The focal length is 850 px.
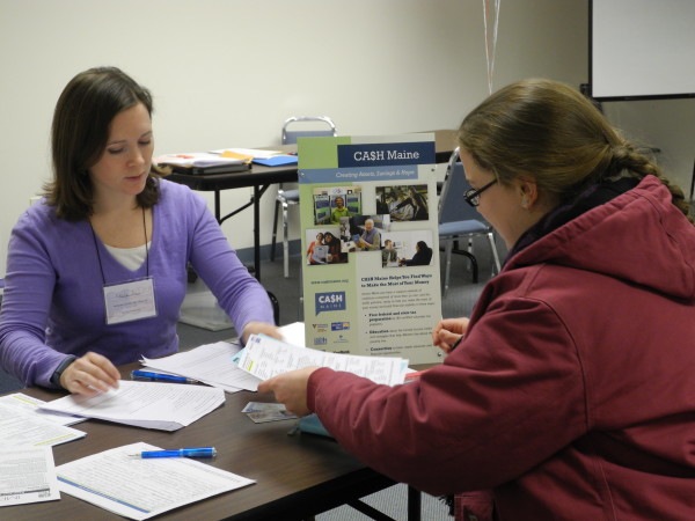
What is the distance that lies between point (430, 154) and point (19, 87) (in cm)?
355

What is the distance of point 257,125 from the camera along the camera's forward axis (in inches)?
227

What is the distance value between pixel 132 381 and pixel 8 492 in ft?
1.48

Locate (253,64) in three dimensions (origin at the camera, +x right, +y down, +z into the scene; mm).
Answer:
(-634, -1319, 5684)

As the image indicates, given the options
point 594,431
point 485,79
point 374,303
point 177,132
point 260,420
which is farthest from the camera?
point 485,79

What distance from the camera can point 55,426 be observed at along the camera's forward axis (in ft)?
4.76

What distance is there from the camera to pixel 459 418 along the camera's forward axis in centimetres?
108

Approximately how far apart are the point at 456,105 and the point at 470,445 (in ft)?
20.5

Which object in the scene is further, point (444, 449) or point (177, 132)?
point (177, 132)

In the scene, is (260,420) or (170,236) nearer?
(260,420)

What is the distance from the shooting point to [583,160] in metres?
1.18

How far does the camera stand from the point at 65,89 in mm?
1930

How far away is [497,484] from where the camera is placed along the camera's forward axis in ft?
3.65

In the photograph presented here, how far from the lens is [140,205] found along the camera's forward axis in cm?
211

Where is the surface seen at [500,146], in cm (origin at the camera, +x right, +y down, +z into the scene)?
(22, -16, 121)

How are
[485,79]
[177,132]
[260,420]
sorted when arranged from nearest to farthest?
[260,420] < [177,132] < [485,79]

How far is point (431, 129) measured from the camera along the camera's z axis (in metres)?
6.89

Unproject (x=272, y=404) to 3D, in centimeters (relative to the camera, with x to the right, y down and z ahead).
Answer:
(-14, 26, 154)

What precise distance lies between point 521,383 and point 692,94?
232 inches

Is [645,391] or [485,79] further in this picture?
[485,79]

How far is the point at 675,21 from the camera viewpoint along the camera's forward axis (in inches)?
246

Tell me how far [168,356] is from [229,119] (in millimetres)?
3991

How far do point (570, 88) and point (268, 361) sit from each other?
2.54 feet
